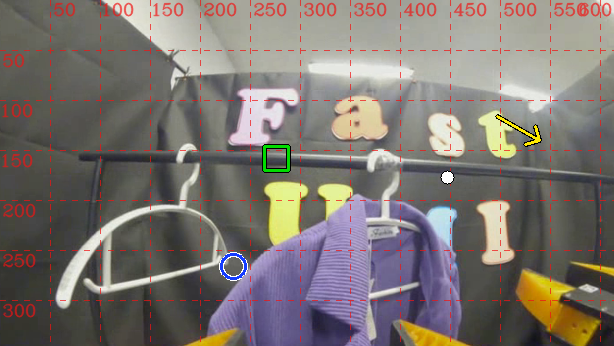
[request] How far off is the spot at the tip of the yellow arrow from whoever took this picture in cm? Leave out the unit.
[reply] 92
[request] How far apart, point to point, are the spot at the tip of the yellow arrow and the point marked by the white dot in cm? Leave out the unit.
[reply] 50
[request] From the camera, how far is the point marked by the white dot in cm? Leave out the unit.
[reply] 108
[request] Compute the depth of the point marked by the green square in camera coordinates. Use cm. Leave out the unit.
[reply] 37
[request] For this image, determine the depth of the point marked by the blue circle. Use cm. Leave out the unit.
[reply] 96
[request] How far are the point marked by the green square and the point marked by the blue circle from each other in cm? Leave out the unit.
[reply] 76
